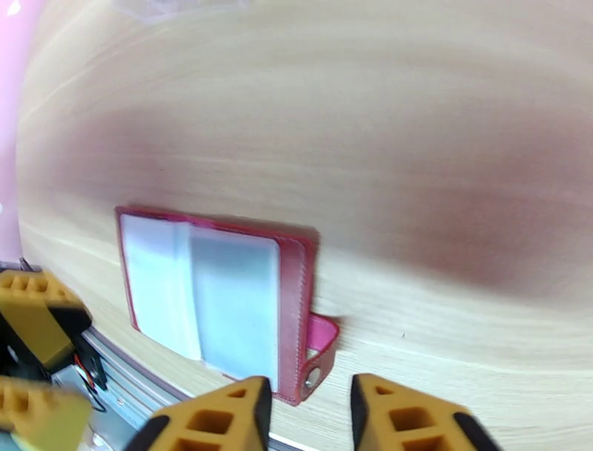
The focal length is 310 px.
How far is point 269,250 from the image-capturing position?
151 millimetres

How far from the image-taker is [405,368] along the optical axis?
142mm

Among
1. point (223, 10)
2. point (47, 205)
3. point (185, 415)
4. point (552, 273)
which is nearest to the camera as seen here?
point (185, 415)

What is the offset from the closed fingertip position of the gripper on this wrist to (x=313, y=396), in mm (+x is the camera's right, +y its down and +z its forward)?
(1, 50, 80)

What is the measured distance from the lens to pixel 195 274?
17.4 cm

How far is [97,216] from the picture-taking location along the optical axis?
0.738ft

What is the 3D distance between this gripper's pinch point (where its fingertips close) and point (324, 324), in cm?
6.2

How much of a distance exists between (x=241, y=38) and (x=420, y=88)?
9.7 cm

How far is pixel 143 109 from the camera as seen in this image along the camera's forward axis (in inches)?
6.96

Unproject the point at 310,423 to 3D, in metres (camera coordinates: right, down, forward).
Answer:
(0.001, 0.125, 0.177)

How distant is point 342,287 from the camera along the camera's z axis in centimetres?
14.7

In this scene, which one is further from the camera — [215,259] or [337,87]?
[215,259]

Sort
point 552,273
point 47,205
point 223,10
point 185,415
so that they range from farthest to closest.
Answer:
point 47,205 > point 223,10 > point 552,273 > point 185,415

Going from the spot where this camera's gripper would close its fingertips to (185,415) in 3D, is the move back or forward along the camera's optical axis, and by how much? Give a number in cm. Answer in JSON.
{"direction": "back", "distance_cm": 2.8}

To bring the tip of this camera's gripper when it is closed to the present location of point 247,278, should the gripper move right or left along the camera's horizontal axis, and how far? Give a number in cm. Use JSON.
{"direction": "left", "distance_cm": 3.3}

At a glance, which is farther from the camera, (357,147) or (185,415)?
(357,147)

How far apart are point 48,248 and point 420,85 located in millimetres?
458

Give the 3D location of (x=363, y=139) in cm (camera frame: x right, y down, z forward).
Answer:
(2.4, -3.9, 12.8)

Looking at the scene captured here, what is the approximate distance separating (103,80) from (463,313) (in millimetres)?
302

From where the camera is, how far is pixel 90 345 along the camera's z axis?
0.993ft

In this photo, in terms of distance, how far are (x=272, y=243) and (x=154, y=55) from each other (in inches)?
6.04

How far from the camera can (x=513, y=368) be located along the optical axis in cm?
11.9

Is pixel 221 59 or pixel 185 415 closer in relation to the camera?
pixel 185 415

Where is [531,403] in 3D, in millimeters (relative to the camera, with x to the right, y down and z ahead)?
(125, 95, 116)

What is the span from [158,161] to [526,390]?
0.257m

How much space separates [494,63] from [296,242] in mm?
123

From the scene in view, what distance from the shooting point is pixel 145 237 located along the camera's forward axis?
187 millimetres
